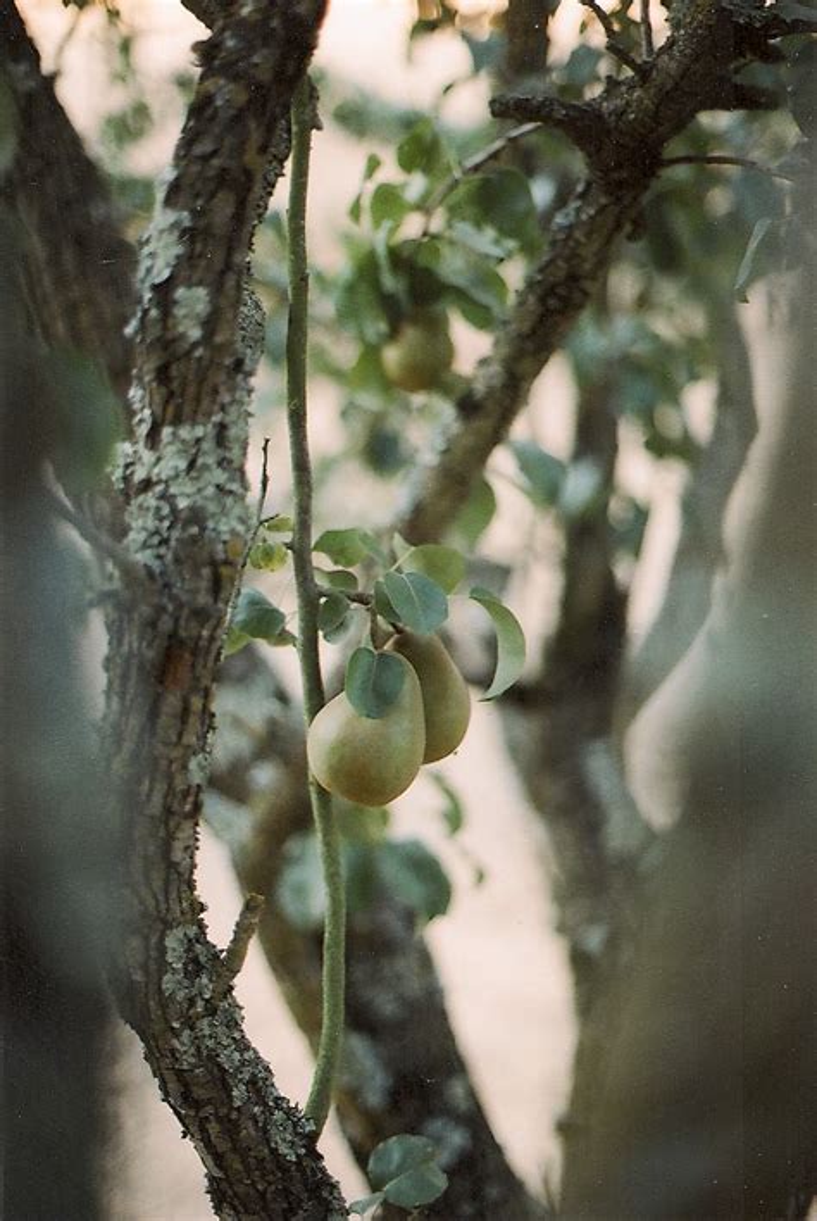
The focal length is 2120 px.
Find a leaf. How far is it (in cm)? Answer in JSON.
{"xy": [504, 642], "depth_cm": 112.9}
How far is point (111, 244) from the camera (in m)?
1.212
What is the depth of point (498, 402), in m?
1.391
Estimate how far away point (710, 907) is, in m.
1.389
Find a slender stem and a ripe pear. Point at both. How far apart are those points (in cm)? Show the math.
Slender stem: at (304, 611), depth ≈ 111.6 cm
Ripe pear: at (369, 747), depth ≈ 105.3 cm
Gap across the image ≈ 7.6 cm
Depth gap = 111.6 − 105.3 = 6.3 cm
Total distance = √(gap across the image² + depth gap²) = √(7.6² + 6.3²) = 9.9 cm
